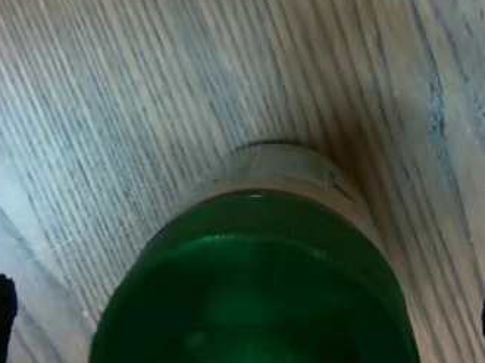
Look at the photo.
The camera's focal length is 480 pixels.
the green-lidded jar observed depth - 87 mm
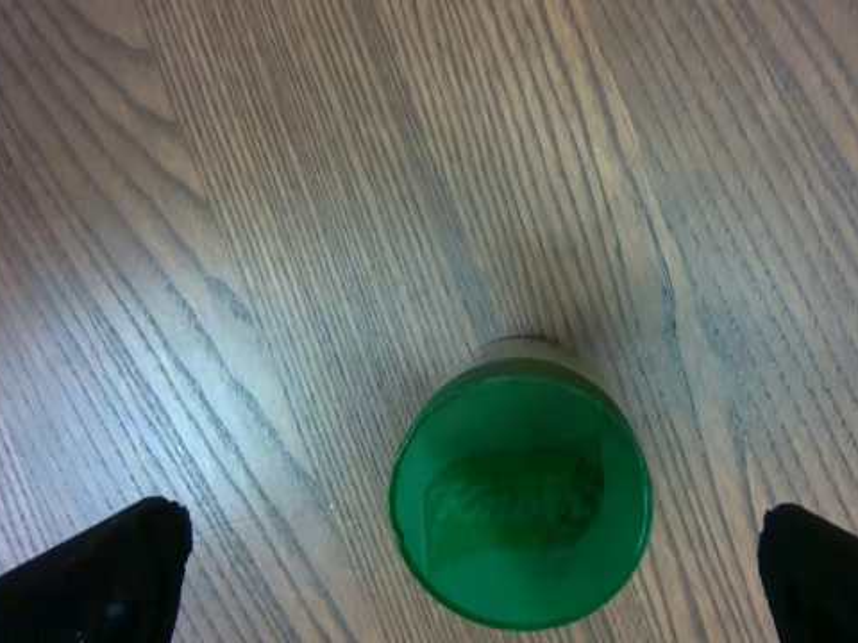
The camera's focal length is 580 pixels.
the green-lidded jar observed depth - 140 mm
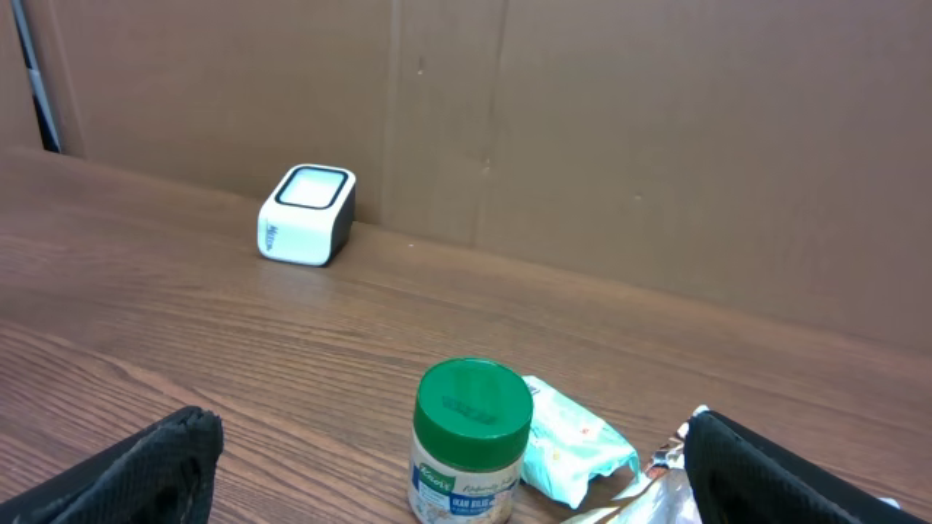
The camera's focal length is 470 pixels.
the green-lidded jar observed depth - 251 mm
